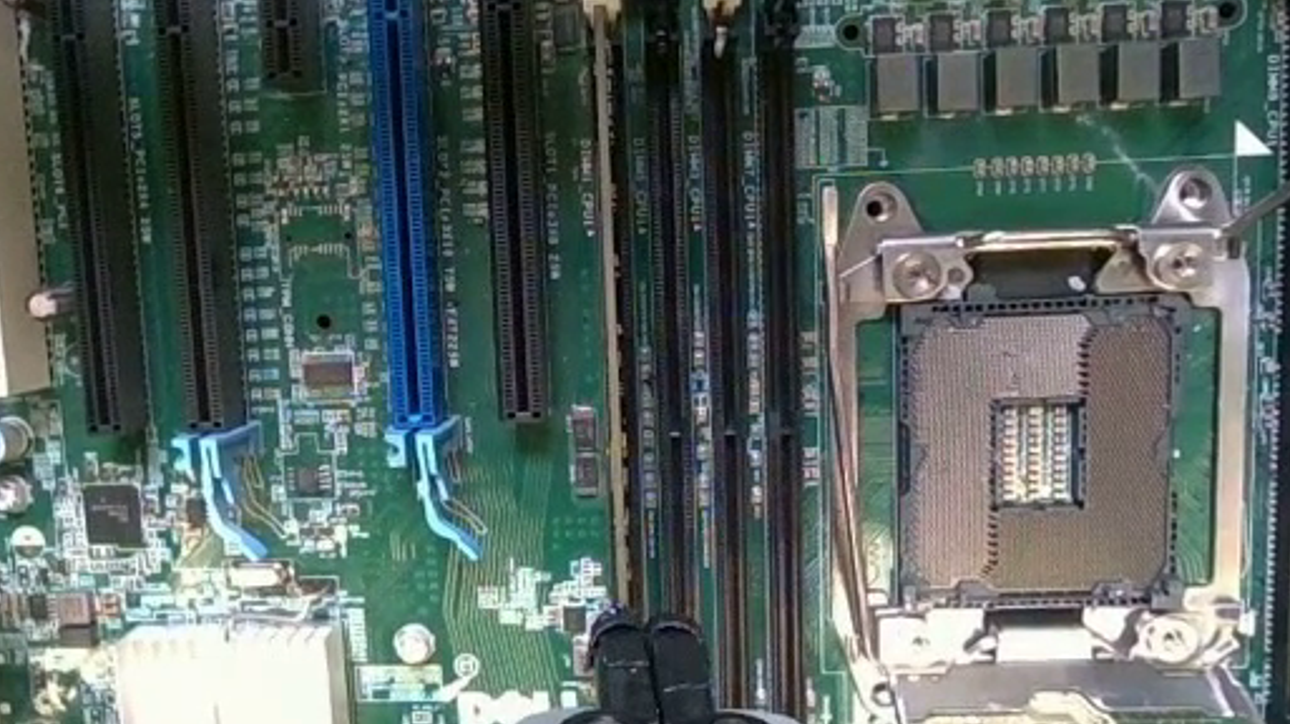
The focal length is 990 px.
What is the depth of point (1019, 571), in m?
0.187
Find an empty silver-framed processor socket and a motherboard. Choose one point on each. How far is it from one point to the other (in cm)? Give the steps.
Empty silver-framed processor socket: at (1037, 431), depth ~ 18.4 cm
Motherboard: at (388, 609), depth ~ 20.0 cm
Difference in the image plane ~ 12.9 cm
Depth difference = 20.0 - 18.4 = 1.6 cm
Distance = sqrt(difference in the image plane**2 + depth difference**2) = sqrt(12.9**2 + 1.6**2) = 13.0 cm
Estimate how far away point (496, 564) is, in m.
0.197
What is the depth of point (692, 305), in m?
0.186
